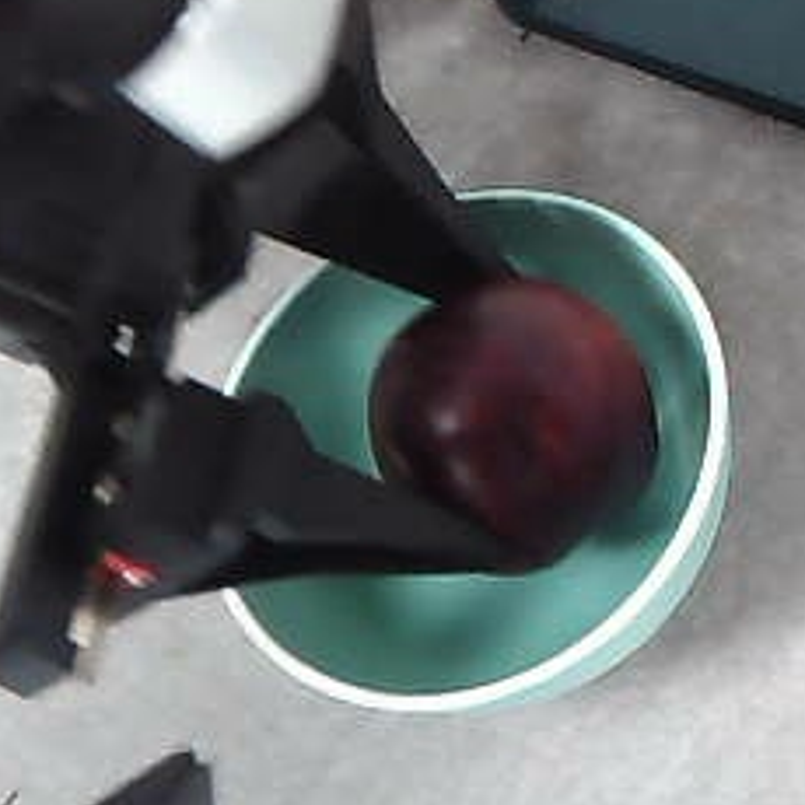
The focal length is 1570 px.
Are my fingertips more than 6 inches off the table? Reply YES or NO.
YES
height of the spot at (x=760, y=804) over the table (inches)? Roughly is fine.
0 inches
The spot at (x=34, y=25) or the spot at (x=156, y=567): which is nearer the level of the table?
The spot at (x=156, y=567)
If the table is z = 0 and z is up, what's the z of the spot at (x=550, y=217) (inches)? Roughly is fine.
2 inches
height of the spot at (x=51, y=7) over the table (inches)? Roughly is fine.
8 inches
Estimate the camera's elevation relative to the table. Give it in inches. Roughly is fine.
13 inches
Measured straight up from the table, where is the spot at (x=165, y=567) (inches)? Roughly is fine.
5 inches
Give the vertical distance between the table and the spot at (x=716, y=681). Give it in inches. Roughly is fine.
0 inches
